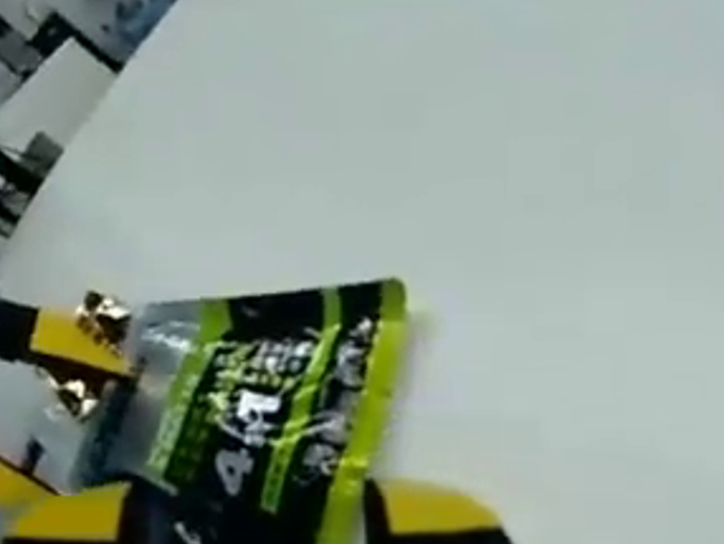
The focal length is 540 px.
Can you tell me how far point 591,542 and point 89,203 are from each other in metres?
0.414

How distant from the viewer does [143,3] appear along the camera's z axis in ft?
10.374

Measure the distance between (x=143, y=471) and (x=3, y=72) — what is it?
17.298ft

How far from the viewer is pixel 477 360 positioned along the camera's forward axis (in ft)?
0.437

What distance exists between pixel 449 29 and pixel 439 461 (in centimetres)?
18.0

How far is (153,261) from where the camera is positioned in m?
0.264

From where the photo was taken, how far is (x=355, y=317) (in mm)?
161

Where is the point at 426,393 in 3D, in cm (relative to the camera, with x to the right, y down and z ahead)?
(1.7, 3.2, 13.6)

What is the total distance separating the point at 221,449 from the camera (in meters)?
0.161

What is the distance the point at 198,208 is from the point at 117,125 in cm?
28.2

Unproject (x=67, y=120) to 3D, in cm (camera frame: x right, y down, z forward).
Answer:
(-111.2, -58.7, 175.2)

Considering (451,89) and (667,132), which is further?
(451,89)

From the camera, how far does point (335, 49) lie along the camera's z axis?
270 millimetres

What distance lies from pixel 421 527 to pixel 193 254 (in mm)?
188

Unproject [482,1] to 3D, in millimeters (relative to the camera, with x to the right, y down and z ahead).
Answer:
(59, -119, 214)

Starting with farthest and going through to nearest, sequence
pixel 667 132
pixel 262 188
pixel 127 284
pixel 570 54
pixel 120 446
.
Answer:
1. pixel 127 284
2. pixel 262 188
3. pixel 120 446
4. pixel 570 54
5. pixel 667 132

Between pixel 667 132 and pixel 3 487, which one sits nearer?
pixel 667 132

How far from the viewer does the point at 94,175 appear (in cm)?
42.4

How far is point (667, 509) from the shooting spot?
8.7cm

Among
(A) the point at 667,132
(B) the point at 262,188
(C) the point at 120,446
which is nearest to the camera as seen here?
(A) the point at 667,132

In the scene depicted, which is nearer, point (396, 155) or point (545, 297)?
point (545, 297)

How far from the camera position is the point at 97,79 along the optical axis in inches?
71.70

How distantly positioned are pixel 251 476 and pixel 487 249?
95mm
